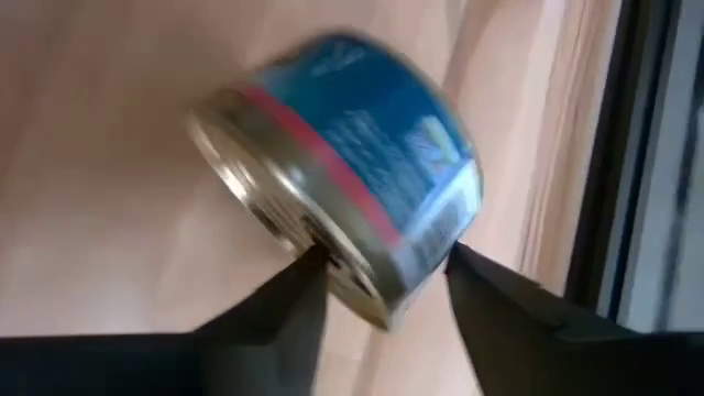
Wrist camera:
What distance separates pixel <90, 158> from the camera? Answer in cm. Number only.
13.4

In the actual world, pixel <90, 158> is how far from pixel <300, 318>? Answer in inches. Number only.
4.6

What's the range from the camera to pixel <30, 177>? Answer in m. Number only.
0.129

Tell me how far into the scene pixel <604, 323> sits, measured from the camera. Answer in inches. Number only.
2.4

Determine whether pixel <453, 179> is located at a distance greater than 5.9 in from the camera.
No

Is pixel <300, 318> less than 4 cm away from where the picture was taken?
No

